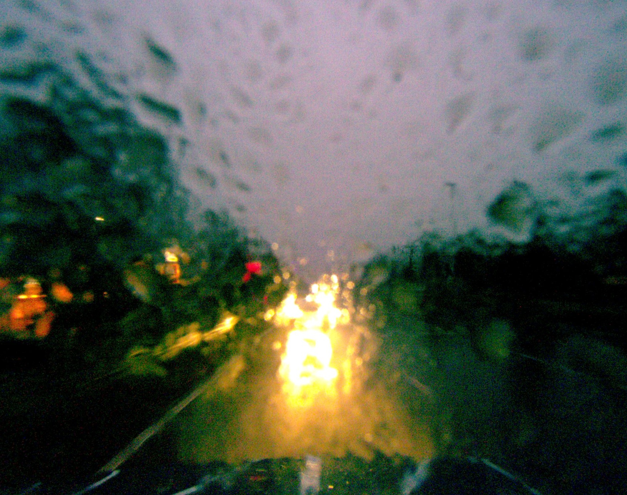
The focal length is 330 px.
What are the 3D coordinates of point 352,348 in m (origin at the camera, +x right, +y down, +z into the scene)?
(1.04, 2.73, 8.64)

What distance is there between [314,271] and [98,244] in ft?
37.3

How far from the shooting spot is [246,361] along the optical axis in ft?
25.3

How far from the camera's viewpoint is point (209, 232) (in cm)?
2073

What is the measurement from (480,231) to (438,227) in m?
51.6

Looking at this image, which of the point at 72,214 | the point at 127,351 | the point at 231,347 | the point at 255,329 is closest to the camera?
the point at 72,214

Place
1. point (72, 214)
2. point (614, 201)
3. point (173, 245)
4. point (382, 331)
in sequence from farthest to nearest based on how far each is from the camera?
1. point (614, 201)
2. point (382, 331)
3. point (173, 245)
4. point (72, 214)

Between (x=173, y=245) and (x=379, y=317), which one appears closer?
(x=173, y=245)

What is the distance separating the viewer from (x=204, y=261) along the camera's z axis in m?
19.8

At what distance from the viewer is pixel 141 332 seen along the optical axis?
2602cm

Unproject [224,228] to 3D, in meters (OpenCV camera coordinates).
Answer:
(-5.43, -1.07, 20.68)

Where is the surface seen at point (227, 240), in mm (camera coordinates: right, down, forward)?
(-5268, -377, 20779)

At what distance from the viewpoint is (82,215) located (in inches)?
200

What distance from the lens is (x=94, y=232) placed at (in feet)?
17.4

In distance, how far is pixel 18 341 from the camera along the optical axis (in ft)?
52.0

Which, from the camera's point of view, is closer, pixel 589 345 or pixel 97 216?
pixel 97 216

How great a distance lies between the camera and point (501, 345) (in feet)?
52.2

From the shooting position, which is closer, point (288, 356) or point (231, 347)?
point (288, 356)

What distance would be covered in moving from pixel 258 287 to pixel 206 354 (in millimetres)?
22917

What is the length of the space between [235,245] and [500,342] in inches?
604

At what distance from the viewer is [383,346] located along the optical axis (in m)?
8.97

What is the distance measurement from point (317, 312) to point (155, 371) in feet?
35.9

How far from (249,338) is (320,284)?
5.25 meters
